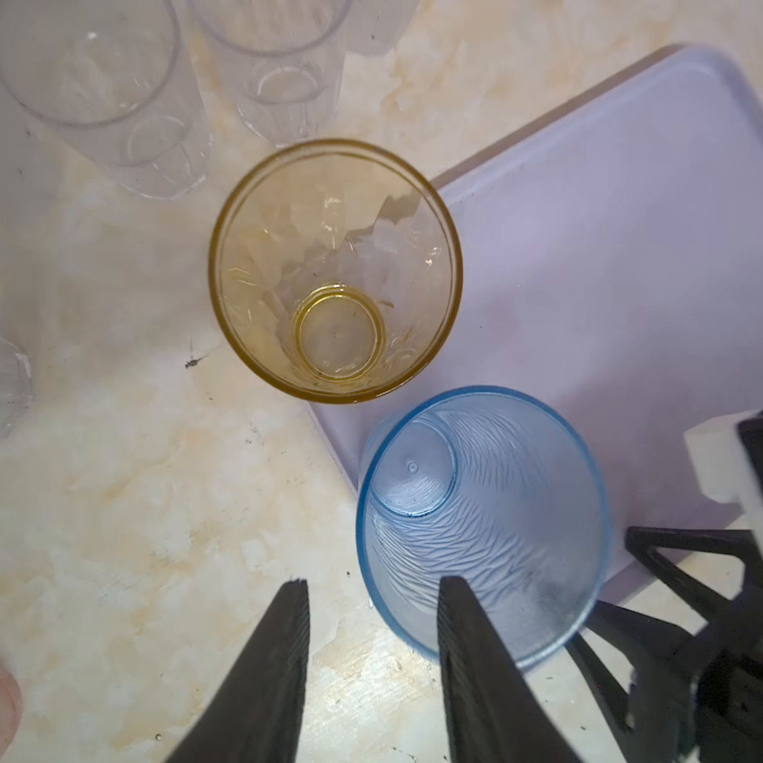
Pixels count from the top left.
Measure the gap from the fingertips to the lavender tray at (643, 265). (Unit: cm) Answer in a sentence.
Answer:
Measured from the fingertips, the lavender tray at (643, 265) is 30.4cm away.
